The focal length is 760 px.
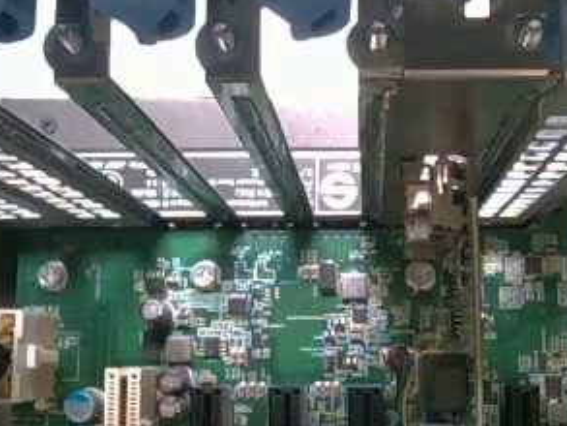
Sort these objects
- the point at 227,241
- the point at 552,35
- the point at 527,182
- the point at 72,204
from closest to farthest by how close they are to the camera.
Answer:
the point at 552,35
the point at 527,182
the point at 72,204
the point at 227,241

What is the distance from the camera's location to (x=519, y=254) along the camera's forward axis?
0.669 feet

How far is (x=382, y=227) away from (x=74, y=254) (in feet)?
0.280

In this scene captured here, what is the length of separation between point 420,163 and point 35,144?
0.229ft

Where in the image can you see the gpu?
[455, 390]

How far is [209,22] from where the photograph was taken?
0.105 metres

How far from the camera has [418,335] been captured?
0.202 metres

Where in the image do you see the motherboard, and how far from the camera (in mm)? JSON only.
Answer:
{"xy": [314, 368], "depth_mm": 204}

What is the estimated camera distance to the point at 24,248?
219 millimetres

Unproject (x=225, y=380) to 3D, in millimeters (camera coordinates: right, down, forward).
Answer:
(-15, 45, 206)

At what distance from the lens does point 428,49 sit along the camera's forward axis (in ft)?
0.329

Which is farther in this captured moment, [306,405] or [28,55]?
[306,405]

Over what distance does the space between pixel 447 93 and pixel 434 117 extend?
1.0cm

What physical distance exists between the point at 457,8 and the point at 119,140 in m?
0.062

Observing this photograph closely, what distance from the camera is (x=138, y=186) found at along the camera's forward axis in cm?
17.8

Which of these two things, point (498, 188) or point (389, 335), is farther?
point (389, 335)

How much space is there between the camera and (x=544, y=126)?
0.387 feet

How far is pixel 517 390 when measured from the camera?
19.1cm

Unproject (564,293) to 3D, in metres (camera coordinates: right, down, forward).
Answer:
(0.077, 0.022, 0.200)
